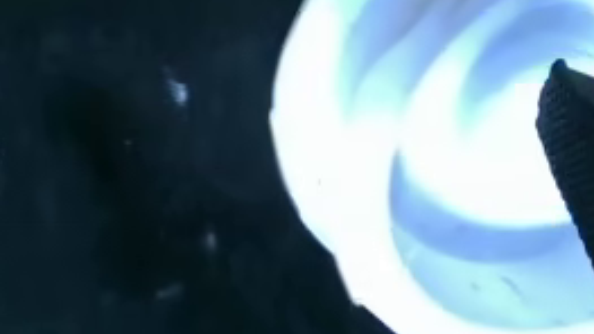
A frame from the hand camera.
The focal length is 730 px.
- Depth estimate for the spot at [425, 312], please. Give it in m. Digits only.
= 0.150
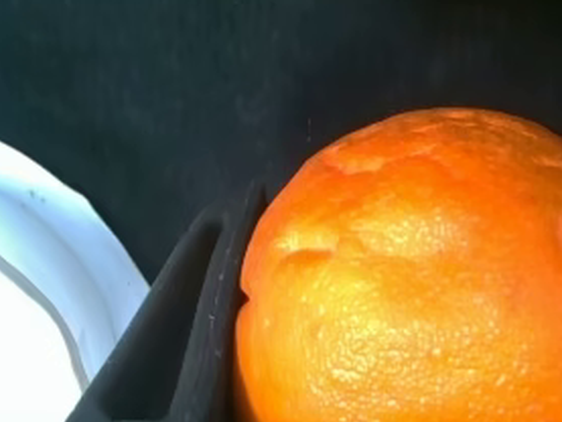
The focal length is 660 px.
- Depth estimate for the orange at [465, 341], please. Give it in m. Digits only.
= 0.073
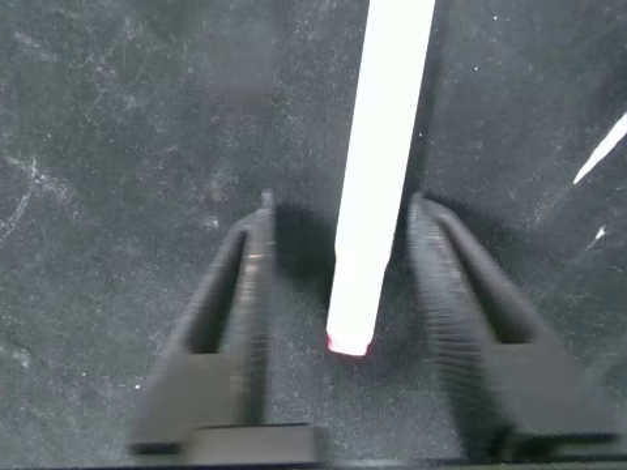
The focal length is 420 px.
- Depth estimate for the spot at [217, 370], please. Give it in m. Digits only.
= 0.076
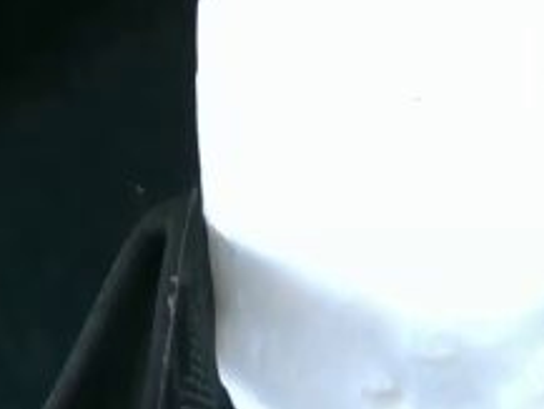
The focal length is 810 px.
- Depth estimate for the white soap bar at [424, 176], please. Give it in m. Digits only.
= 0.108
